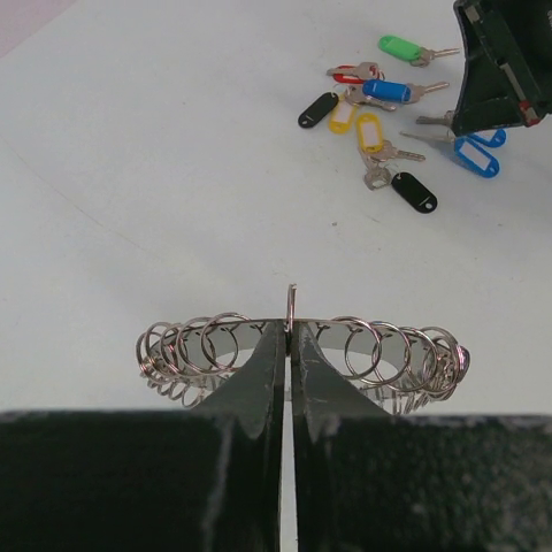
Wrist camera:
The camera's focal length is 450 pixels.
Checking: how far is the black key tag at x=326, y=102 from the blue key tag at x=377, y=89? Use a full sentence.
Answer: The 3D distance between the black key tag at x=326, y=102 and the blue key tag at x=377, y=89 comes to 53 millimeters.
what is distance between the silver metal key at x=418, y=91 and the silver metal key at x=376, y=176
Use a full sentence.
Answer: Taking depth into account, the silver metal key at x=418, y=91 and the silver metal key at x=376, y=176 are 110 millimeters apart.
